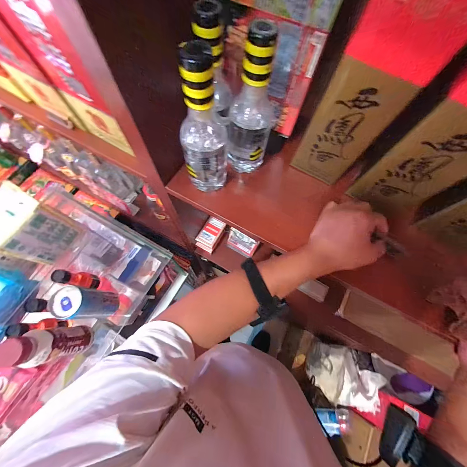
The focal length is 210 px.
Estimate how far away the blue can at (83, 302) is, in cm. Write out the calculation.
Edges: (47, 302), (119, 302)
Actual size ≈ 14.2 cm
Apparent size = 119 - 47 = 72 px
Distance from the camera = focal length · actual size / apparent size = 210 · 14.2 / 72 = 41.4 cm
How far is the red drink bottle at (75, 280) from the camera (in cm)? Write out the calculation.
Edges: (51, 274), (100, 282)
Actual size ≈ 10.4 cm
Apparent size = √((100 - 51)² + (282 - 274)²) = 50 px
Distance from the camera = focal length · actual size / apparent size = 210 · 10.4 / 50 = 43.7 cm
